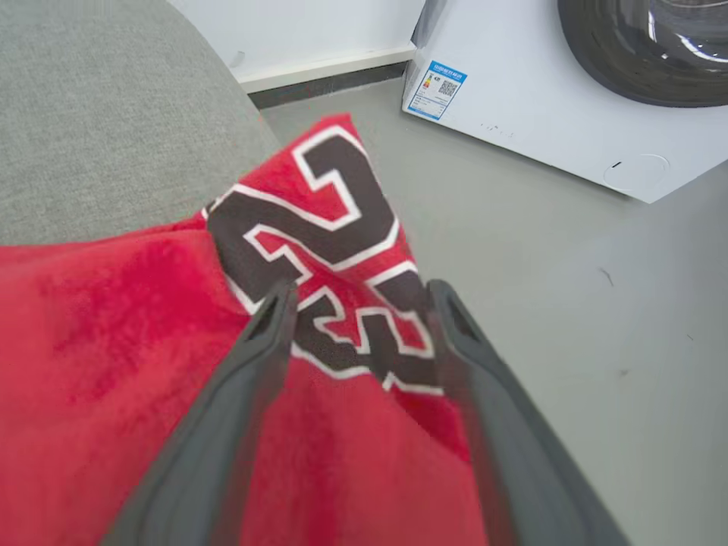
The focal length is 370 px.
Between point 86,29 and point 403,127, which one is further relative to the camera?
point 403,127

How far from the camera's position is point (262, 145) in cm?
19.8

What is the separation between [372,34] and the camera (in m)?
0.668

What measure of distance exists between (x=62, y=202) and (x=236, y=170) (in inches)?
2.85

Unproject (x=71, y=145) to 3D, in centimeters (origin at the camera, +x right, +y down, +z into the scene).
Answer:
(-12.6, -5.5, 15.2)

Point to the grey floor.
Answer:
(630, 342)

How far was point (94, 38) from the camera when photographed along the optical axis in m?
0.185

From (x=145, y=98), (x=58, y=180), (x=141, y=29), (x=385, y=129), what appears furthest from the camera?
(x=385, y=129)

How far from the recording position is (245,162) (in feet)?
0.604

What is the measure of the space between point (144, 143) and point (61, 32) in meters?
0.087

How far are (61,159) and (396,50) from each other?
0.730m

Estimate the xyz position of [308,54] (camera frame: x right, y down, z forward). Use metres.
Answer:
(-0.094, -0.370, 0.616)

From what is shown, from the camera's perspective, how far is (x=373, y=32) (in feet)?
2.182

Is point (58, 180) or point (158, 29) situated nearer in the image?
point (58, 180)

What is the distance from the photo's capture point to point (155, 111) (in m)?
0.177

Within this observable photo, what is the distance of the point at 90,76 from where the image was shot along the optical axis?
0.172 meters

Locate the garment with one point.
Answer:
(62,342)

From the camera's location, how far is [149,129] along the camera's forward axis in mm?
171

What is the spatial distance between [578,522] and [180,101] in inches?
8.71

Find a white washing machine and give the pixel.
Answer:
[554, 91]
